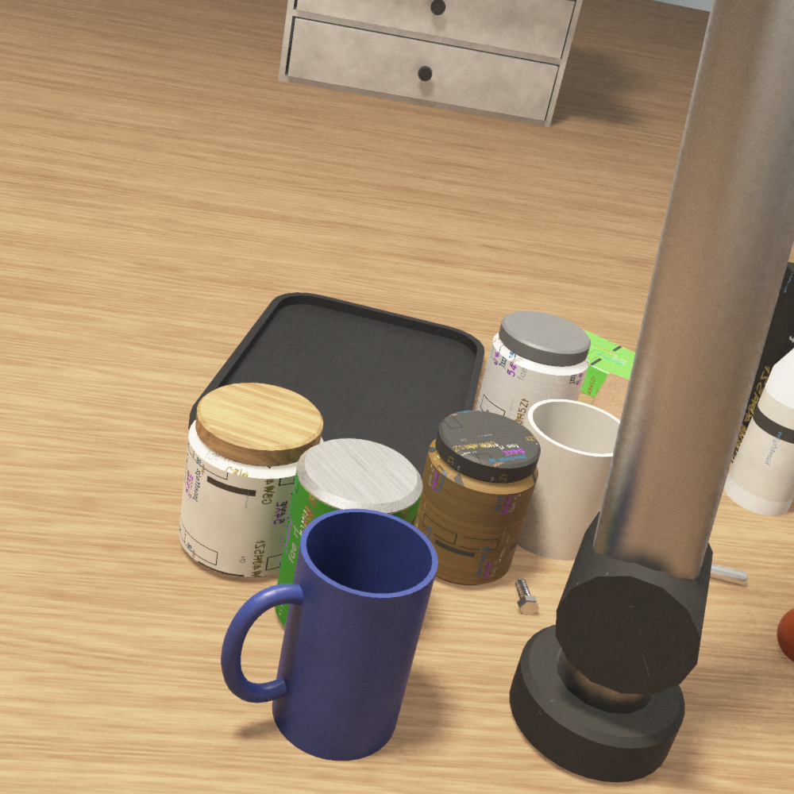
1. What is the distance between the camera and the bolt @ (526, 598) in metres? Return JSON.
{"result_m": 0.656}
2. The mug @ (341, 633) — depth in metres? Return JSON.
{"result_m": 0.486}
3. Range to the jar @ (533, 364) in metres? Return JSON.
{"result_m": 0.807}
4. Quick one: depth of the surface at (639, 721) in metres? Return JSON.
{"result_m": 0.546}
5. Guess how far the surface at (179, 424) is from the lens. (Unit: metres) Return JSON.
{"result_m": 0.783}
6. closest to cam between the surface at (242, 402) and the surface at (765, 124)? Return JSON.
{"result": "surface at (765, 124)"}
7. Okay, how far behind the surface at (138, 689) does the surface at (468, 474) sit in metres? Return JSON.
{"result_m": 0.087}
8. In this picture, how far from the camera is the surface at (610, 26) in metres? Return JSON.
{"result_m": 3.613}
